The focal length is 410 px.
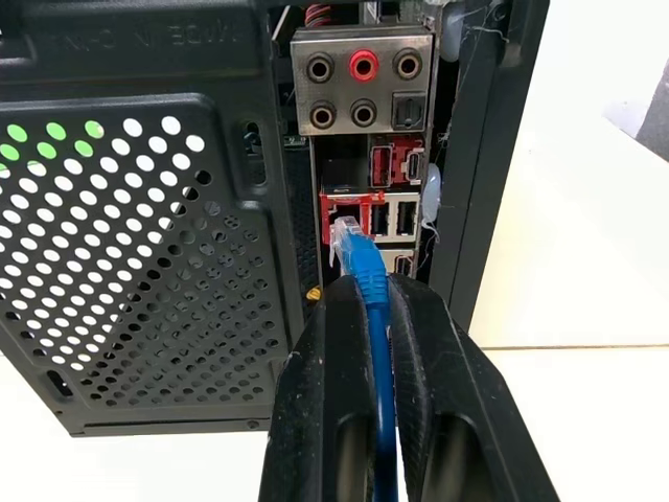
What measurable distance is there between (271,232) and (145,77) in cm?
5.7

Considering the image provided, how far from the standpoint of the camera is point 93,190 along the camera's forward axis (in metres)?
0.124

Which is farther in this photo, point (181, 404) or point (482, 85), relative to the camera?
point (181, 404)

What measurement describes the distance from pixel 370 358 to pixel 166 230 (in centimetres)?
9.3

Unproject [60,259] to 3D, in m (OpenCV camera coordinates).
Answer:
(-0.091, 0.003, 0.138)

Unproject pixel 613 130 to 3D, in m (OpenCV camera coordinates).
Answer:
(0.322, -0.137, 0.464)

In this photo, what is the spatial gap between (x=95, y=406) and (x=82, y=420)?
1.7 centimetres

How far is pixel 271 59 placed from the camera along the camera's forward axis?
0.106m

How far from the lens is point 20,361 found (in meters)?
0.168

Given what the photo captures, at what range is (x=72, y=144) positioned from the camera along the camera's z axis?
114 millimetres

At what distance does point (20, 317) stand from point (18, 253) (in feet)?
0.104

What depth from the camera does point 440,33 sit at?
106 mm

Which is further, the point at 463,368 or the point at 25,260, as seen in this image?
the point at 25,260

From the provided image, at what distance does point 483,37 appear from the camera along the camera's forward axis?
0.341 feet

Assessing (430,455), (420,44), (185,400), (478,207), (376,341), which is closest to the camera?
(430,455)

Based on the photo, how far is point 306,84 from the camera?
110mm

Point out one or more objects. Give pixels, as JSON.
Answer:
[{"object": "blue ethernet cable", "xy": [367, 273]}]

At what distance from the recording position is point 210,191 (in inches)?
4.96
